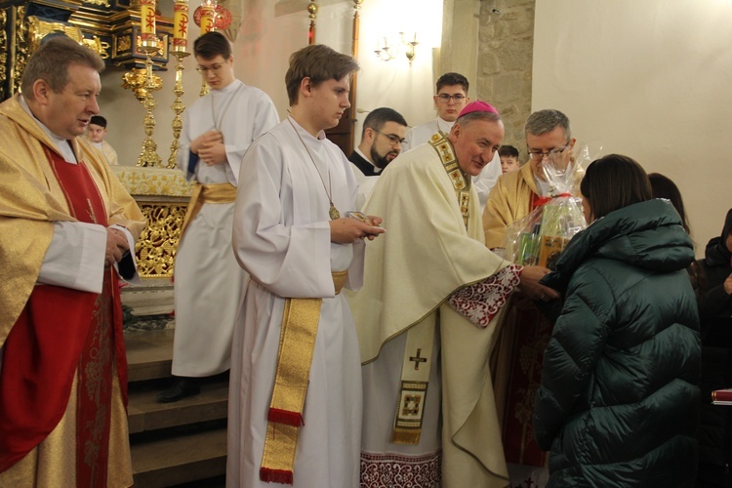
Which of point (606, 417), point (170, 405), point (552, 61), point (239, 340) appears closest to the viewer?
point (606, 417)

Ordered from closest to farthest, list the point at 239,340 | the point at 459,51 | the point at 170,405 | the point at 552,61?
the point at 239,340 < the point at 170,405 < the point at 552,61 < the point at 459,51

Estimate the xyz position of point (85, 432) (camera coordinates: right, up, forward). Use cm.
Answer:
(-112, -75, 312)

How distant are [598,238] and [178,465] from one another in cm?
255

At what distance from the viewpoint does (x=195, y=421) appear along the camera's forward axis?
14.9 ft

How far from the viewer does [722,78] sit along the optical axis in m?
6.30

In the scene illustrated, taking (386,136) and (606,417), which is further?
(386,136)

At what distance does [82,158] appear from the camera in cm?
332

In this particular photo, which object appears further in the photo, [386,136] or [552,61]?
[552,61]

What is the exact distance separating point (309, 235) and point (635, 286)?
1.22 meters

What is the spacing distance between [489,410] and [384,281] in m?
0.77

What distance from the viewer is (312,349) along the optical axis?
10.1ft

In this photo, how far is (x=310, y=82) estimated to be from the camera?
318cm

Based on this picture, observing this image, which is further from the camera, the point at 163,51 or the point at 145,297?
the point at 163,51

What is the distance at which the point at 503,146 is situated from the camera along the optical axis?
25.0ft

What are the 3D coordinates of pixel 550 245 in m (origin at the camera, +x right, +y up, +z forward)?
(0.83, -0.01, 3.48)

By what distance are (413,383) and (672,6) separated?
4670 millimetres

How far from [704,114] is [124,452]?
5259mm

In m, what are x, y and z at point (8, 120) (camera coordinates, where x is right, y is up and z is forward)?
(-1.37, 0.47, 2.98)

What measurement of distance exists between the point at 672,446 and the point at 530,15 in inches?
252

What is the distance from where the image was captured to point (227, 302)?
4.73 m

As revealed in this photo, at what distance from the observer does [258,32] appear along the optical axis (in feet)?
35.5

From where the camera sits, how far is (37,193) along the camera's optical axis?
2.83 metres
